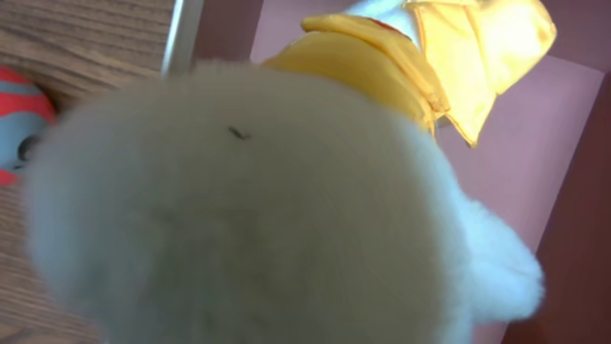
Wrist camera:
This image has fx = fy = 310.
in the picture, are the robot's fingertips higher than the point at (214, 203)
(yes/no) no
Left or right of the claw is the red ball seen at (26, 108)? left
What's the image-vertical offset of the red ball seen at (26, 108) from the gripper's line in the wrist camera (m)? 0.039 up
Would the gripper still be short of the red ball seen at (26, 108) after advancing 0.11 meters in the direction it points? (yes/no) no
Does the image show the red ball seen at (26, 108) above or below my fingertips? above
